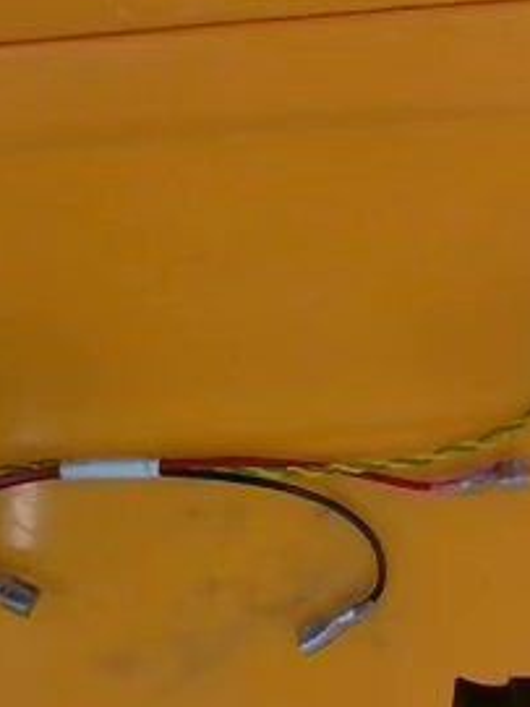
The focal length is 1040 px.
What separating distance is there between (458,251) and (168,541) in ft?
0.328

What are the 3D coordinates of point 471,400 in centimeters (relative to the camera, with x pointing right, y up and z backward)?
(4.5, -1.0, -23.3)

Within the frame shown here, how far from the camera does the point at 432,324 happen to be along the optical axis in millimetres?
223

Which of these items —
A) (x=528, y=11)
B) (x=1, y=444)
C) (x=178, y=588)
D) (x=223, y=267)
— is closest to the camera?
(x=528, y=11)

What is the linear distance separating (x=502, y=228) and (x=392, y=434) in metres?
0.055

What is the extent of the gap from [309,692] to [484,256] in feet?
0.423

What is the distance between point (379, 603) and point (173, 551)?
0.052m

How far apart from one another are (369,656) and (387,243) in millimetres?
114

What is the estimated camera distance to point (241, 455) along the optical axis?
0.793ft

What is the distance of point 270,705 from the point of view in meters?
0.282

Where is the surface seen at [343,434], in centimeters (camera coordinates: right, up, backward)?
(1.7, -1.8, -23.8)

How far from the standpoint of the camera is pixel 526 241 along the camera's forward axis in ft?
0.700

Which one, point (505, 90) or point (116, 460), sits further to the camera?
point (116, 460)

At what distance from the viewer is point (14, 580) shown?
0.261 m

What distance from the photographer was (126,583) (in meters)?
0.262

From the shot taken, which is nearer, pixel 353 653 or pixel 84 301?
pixel 84 301

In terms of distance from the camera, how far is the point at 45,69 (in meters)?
0.132

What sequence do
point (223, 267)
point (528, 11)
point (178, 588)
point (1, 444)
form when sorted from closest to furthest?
1. point (528, 11)
2. point (223, 267)
3. point (1, 444)
4. point (178, 588)

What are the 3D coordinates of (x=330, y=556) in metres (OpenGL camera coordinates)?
(0.015, -0.048, -0.256)

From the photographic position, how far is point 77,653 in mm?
275

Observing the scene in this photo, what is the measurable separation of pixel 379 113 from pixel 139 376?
112mm

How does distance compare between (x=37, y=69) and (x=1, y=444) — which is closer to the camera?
(x=37, y=69)

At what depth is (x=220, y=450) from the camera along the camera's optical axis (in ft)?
0.792
